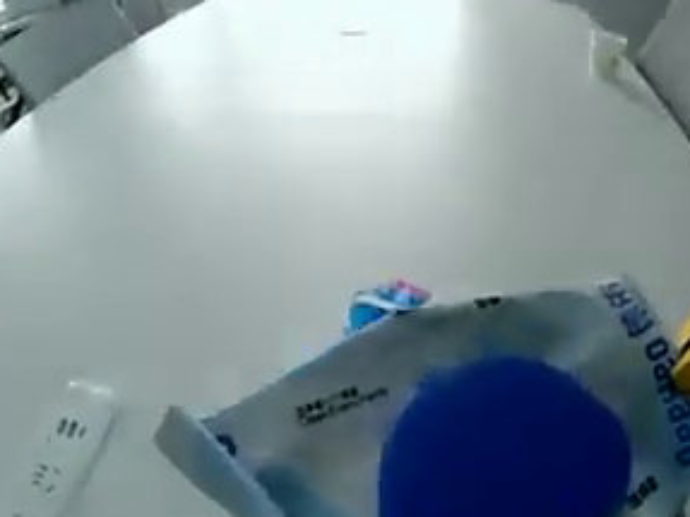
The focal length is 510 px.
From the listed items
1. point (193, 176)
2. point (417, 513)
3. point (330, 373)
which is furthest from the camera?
point (193, 176)

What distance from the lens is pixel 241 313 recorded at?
0.402 metres

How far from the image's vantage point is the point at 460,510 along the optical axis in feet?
0.456

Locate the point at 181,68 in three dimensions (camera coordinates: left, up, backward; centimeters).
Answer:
(30.0, 37.0, -89.1)

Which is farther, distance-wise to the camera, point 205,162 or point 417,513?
point 205,162

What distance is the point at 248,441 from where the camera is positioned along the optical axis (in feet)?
0.460

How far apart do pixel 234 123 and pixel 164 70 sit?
1.179ft

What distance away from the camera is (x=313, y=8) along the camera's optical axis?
43.54 inches

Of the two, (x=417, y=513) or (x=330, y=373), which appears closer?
(x=417, y=513)

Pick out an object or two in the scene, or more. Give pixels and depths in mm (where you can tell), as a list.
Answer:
- blue disc (489, 474): 146 mm
- blue-patterned tissue pack (385, 306)

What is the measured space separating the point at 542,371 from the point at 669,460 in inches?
3.19

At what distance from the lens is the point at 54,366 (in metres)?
0.383

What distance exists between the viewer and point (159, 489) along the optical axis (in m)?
0.294

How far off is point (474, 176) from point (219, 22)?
2.937ft

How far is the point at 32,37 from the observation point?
1264 millimetres

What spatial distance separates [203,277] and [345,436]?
1.052ft

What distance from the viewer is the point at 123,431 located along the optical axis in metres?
0.329

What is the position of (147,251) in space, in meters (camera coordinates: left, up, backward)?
(0.193, 0.012, -0.481)
